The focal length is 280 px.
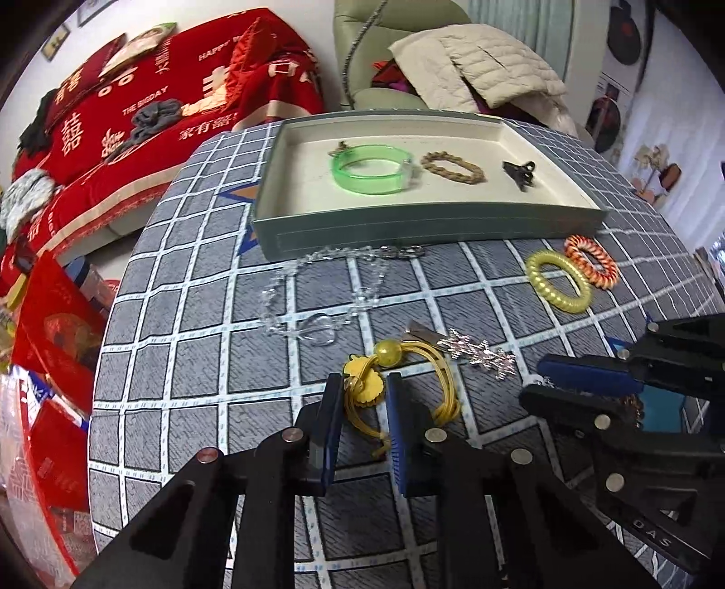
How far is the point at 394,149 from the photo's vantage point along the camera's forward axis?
237mm

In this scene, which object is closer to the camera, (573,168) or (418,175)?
(418,175)

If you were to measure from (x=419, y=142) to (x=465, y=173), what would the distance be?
0.287ft

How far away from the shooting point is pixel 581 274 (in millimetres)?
164

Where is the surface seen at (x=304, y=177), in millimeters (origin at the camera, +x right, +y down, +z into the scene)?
(-58, -125, 238)

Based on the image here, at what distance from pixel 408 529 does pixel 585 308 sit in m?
0.177

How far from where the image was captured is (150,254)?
18.7cm

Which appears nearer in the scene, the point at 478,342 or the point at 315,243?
the point at 478,342

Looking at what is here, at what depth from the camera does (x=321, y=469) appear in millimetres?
67

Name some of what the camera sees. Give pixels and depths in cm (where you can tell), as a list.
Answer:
- yellow tie (389, 353)
- tray (426, 222): 16.8 cm

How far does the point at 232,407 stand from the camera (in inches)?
4.91

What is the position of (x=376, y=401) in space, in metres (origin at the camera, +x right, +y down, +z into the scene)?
(0.005, 0.043, 0.128)

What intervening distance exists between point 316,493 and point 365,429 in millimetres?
55

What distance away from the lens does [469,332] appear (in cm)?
14.7

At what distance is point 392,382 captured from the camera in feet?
0.368

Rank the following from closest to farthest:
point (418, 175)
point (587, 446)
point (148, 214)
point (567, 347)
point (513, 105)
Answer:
point (587, 446)
point (567, 347)
point (418, 175)
point (513, 105)
point (148, 214)

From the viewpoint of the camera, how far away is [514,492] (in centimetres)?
5.2
